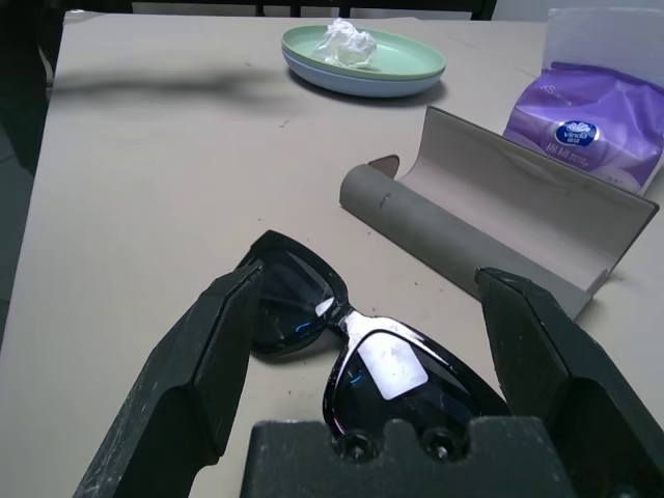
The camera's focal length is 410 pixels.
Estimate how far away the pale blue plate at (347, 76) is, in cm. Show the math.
Physical size ≈ 14.4 cm
Opposite edges: (290, 68), (426, 89)
Size in pixels = √((426 − 290)² + (89 − 68)²) = 138 px
Distance from the camera = focal length × physical size / size in pixels = 410 × 14.4 / 138 = 42.8 cm
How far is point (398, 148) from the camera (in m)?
0.34
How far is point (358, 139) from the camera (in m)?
0.34
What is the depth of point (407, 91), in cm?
41.0
